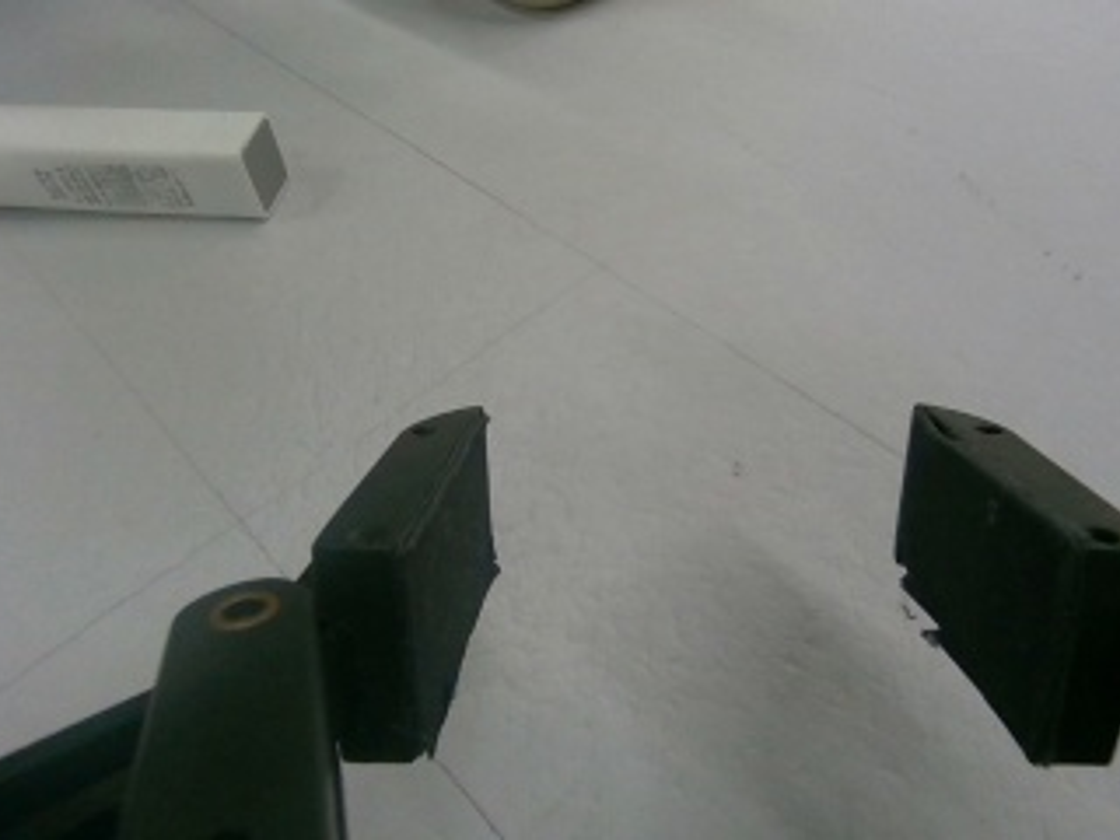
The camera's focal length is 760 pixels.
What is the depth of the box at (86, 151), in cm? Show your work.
Real size ≈ 2.4 cm
Edge pixels: (85, 210), (88, 109)
Size in the image = √((88 - 85)² + (210 - 109)²) = 101 px
Distance = focal length · real size / size in the image = 760 · 2.4 / 101 = 18.1 cm
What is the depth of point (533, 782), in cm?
11.0
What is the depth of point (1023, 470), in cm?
7.8
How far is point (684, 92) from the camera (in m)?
0.222
